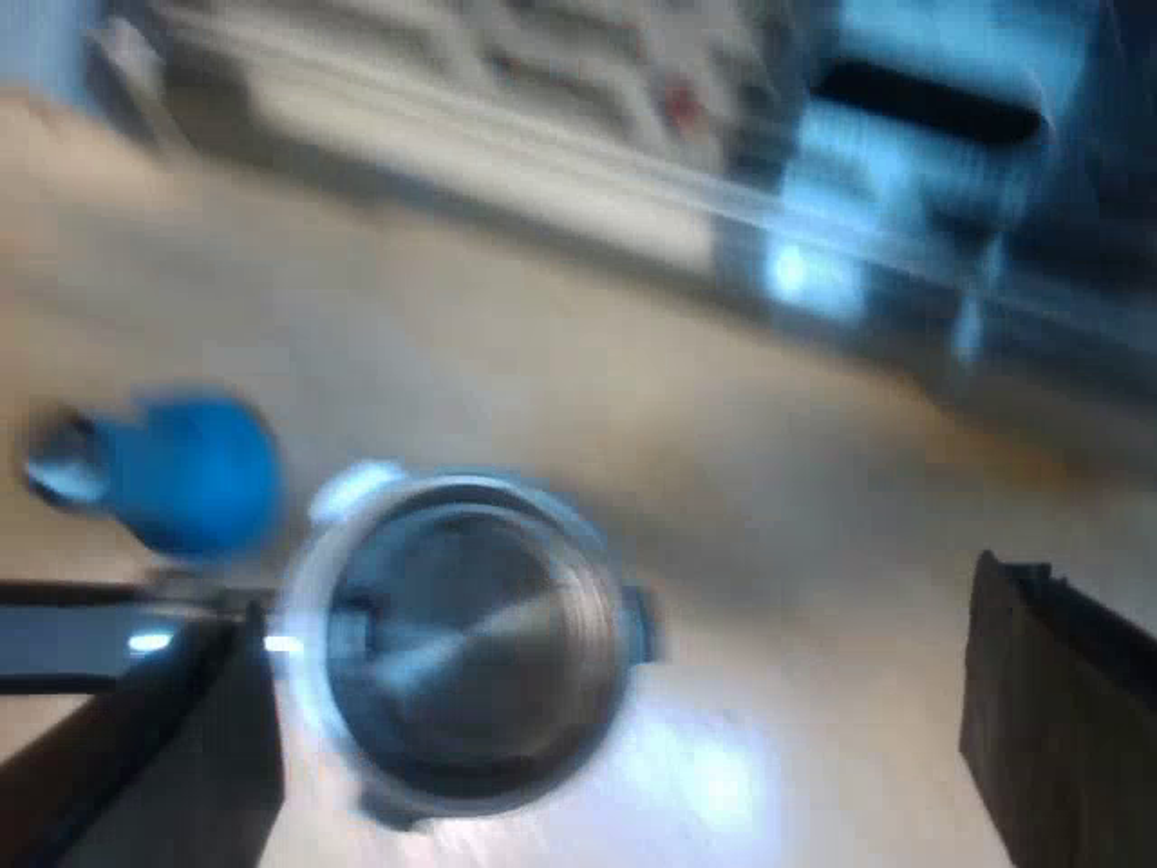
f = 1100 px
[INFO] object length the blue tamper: 7 cm
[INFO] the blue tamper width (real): 5 cm
